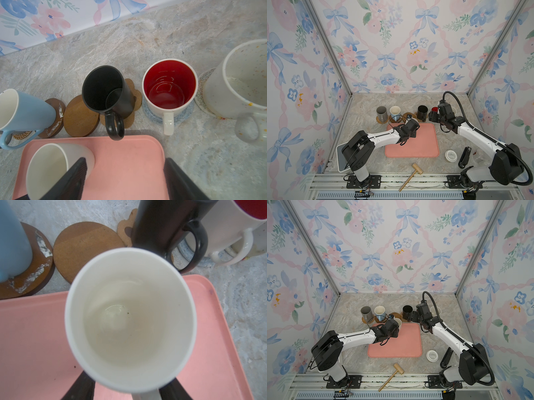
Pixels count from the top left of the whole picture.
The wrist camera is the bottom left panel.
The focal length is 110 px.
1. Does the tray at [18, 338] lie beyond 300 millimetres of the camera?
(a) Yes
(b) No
b
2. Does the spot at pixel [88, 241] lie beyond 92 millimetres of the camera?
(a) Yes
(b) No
a
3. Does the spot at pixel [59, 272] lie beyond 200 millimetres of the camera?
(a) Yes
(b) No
b
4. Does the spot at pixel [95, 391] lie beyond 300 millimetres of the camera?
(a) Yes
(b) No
b
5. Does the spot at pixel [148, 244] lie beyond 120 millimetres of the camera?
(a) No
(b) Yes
b
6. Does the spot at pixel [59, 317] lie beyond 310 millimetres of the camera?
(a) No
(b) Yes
a
